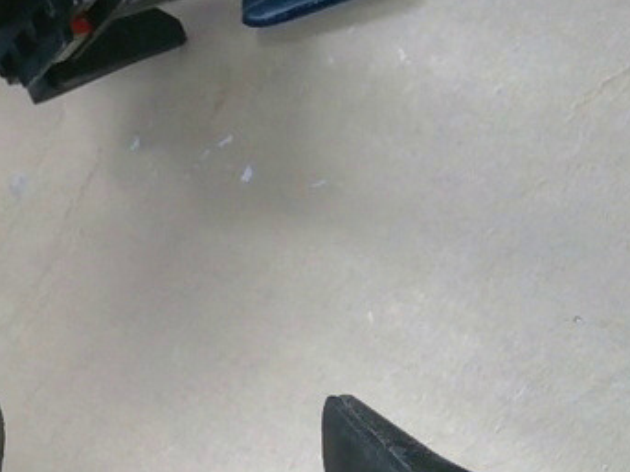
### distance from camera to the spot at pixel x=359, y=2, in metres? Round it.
0.36 metres

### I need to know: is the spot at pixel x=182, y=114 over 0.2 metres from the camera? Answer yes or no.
Yes

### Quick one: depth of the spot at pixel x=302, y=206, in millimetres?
349 millimetres

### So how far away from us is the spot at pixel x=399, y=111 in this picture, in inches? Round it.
13 inches

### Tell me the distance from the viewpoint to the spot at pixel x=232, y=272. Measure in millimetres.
356 millimetres

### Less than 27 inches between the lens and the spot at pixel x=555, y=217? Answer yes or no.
Yes

